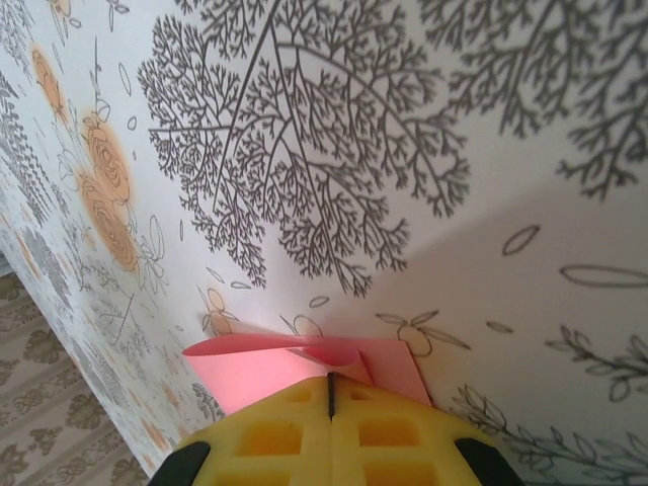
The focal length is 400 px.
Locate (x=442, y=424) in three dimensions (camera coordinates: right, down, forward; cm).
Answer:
(2.0, 3.1, 6.6)

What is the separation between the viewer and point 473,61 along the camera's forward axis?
0.142 ft

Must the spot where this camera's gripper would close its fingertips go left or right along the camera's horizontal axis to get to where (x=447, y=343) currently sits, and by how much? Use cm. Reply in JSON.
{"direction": "right", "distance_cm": 1.8}

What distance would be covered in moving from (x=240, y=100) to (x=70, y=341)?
579mm

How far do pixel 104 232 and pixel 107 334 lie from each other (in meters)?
0.153

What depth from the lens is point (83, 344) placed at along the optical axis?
17.19 inches

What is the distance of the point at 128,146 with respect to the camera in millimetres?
116

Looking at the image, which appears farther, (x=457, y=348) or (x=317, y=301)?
(x=317, y=301)

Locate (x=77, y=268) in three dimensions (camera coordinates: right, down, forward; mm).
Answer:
(-165, 17, 259)

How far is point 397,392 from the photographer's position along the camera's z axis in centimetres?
7.9

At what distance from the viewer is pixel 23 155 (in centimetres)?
21.8

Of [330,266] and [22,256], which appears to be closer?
[330,266]

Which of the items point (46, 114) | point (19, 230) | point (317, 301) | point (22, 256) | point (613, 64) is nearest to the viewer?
point (613, 64)

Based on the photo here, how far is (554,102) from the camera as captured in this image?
0.131ft

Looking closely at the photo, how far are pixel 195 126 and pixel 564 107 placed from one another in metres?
0.072

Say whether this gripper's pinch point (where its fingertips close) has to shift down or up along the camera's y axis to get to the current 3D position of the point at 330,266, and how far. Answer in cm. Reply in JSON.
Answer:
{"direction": "up", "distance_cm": 3.1}

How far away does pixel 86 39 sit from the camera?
10.5cm

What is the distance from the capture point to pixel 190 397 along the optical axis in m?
0.201

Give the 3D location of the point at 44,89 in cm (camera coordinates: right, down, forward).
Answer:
(-10.5, -5.7, 14.5)

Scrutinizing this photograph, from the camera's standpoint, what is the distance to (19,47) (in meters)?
0.142

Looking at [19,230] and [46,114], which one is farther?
[19,230]

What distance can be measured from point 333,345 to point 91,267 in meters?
0.197

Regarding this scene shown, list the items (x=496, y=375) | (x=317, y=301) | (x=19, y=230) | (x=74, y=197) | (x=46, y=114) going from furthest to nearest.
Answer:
1. (x=19, y=230)
2. (x=74, y=197)
3. (x=46, y=114)
4. (x=317, y=301)
5. (x=496, y=375)

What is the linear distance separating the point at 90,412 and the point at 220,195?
0.809 m

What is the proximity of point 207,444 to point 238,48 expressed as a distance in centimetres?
6.5

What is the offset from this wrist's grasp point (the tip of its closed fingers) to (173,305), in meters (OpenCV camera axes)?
(-0.061, -0.011, 0.060)

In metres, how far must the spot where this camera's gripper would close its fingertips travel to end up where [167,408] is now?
0.212
